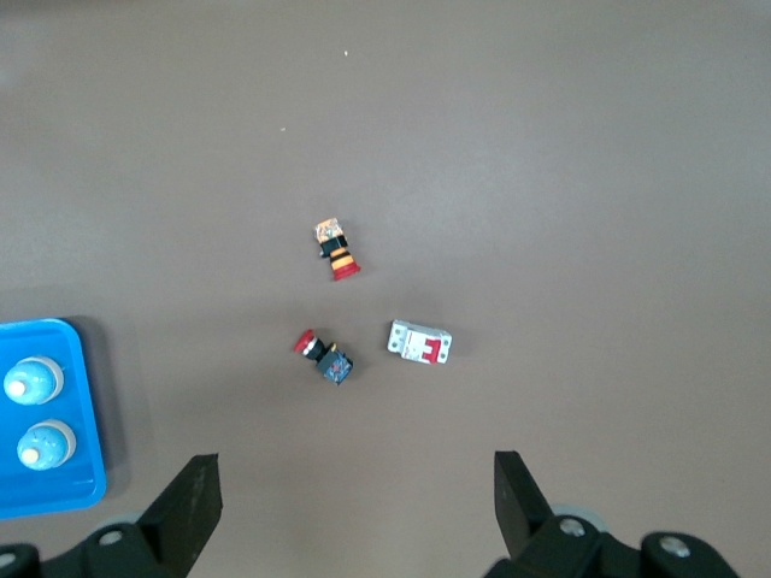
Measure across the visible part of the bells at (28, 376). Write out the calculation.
Real span ≈ 6.2 cm
Endpoints: (16, 364), (51, 399)
Span in the image = √((51 - 16)² + (399 - 364)²) = 49 px
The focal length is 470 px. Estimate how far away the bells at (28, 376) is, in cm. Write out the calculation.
Depth = focal length × real span / span in the image = 470 × 6.2 / 49 = 59.5 cm
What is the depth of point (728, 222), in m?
0.636
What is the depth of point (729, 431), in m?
0.668
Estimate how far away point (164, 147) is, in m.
0.611
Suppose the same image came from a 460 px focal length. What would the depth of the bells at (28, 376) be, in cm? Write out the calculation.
Depth = focal length × real span / span in the image = 460 × 6.2 / 49 = 58.2 cm
